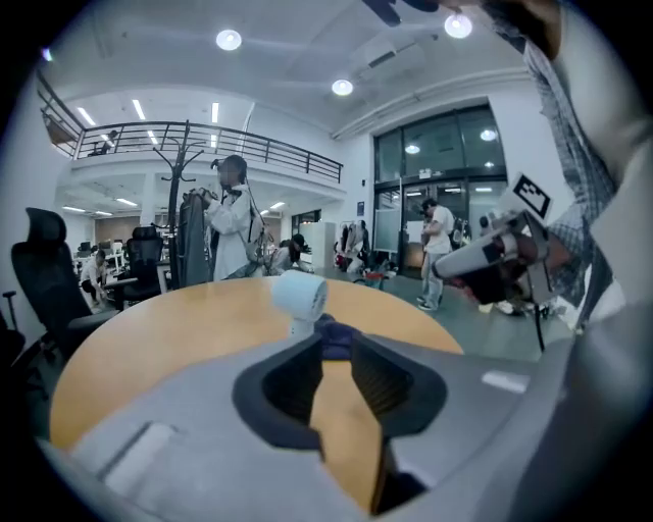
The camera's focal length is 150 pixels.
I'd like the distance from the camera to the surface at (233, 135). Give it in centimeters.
252.1 centimeters
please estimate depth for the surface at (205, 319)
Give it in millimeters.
335 millimeters
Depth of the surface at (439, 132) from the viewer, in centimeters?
246.6 centimeters
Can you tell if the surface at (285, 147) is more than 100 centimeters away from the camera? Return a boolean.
true
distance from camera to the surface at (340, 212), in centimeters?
463.6 centimeters
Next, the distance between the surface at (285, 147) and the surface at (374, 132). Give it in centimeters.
244.5 centimeters
